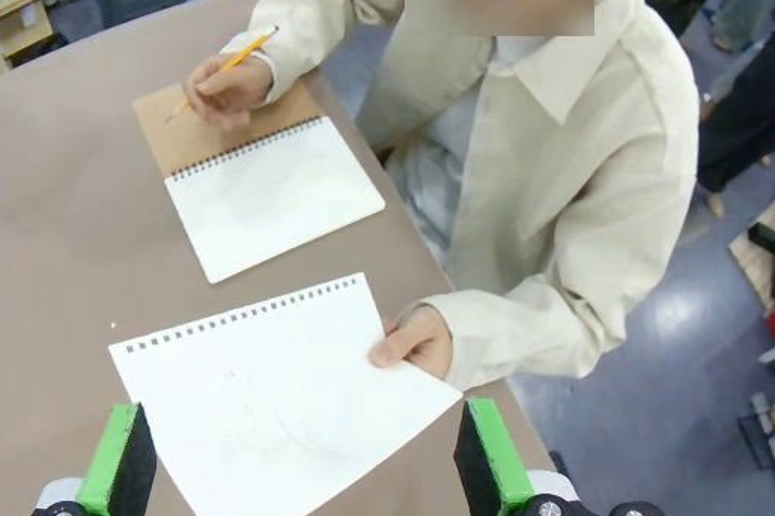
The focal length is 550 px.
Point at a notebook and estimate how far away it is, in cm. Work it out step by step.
Location: (259, 190)
Endpoints: (171, 194), (332, 123)
Apparent span = √((332 − 171)² + (194 − 123)²) = 176 px
True span ≈ 20.6 cm
Depth = focal length × true span / apparent span = 550 × 20.6 / 176 = 64.4 cm
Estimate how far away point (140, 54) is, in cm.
66.2
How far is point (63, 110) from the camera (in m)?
0.62
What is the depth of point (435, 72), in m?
0.62
